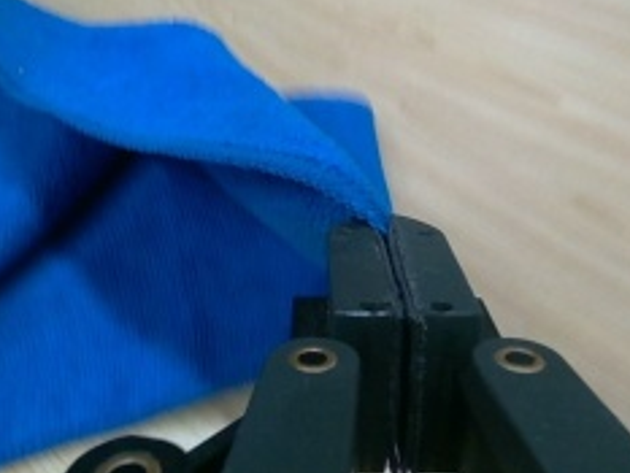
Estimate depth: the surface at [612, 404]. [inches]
approximately 7.2 inches
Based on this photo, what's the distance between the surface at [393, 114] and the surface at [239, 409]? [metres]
approximately 0.154 metres
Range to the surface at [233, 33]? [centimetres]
approximately 32.1 centimetres
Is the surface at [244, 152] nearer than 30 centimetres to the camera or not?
yes
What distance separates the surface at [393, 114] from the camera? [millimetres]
approximately 274 millimetres
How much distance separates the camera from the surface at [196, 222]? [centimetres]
approximately 22.5 centimetres
